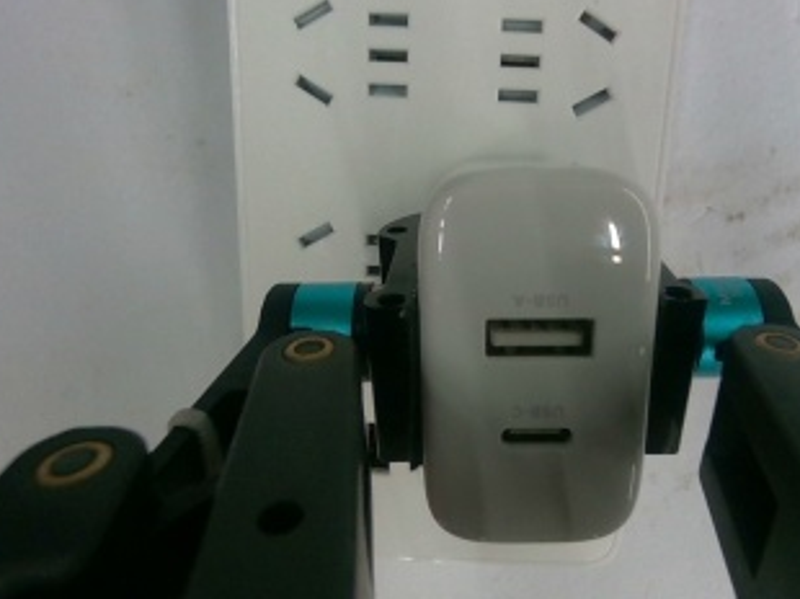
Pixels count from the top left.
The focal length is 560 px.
Work out how long the white plug adapter at (538, 243) is.
A. 0.03 m B. 0.05 m C. 0.02 m D. 0.07 m
=> B
How wide do my fingers need to spread to hold the white plug adapter at (538, 243)?
A. 0.03 m B. 0.05 m C. 0.10 m
=> A
